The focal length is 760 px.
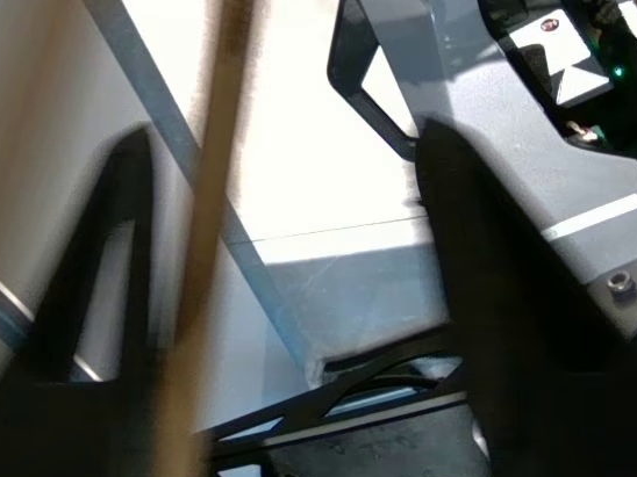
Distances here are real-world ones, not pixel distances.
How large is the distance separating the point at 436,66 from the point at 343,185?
1.692ft

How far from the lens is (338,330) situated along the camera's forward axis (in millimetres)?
1467

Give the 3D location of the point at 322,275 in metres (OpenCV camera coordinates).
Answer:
(0.001, 0.062, 1.316)

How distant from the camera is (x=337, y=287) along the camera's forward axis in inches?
52.94

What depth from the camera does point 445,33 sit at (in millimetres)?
583

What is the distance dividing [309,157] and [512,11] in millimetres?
528

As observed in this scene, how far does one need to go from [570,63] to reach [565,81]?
2.0 centimetres

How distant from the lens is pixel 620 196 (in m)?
0.74

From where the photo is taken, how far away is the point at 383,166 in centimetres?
109.0

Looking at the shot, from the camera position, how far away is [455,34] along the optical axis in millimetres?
583

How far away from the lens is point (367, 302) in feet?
4.56

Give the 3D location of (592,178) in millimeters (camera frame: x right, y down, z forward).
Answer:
(249, -57, 721)

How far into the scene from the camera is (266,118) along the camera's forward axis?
1008 millimetres

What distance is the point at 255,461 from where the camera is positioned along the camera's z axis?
39.6cm

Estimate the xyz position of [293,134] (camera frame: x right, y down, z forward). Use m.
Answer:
(-0.038, -0.145, 1.029)
